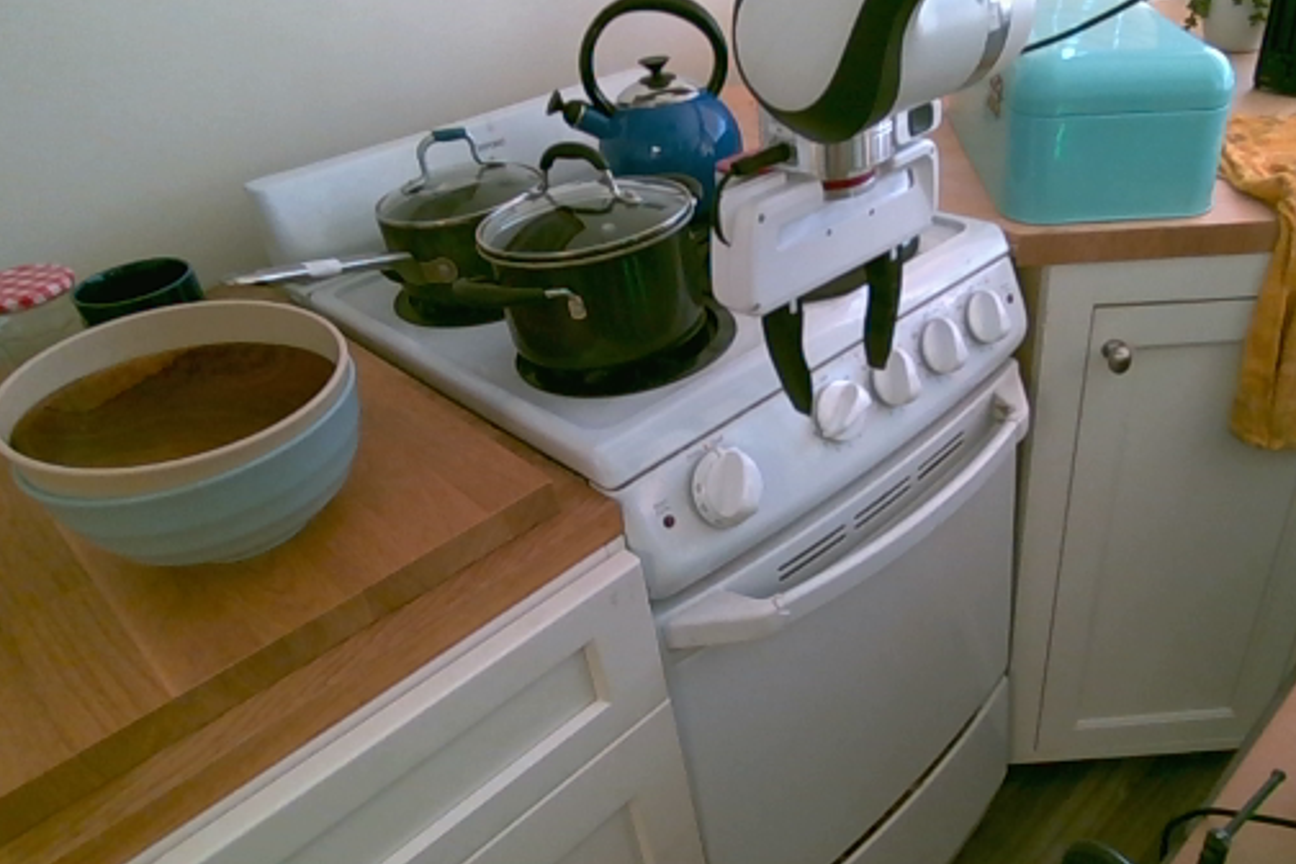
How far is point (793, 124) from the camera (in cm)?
51.6
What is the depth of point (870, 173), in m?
0.66
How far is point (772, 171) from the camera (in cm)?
63.6
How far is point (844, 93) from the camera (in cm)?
48.7
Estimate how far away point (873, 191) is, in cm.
69.3
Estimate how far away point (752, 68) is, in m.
0.51
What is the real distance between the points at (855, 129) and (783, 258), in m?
0.15
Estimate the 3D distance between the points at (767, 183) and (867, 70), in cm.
16.3
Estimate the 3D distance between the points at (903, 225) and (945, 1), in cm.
23.3
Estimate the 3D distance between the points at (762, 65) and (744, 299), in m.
0.17
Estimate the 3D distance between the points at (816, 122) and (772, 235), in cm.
13.5
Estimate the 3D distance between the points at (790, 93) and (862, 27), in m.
0.05
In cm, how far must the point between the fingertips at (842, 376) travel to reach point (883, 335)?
4.5
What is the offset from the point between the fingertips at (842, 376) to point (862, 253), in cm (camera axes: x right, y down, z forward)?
1.1, -8.2, -6.0
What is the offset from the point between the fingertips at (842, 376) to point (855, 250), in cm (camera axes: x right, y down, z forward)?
0.5, -8.2, -6.7
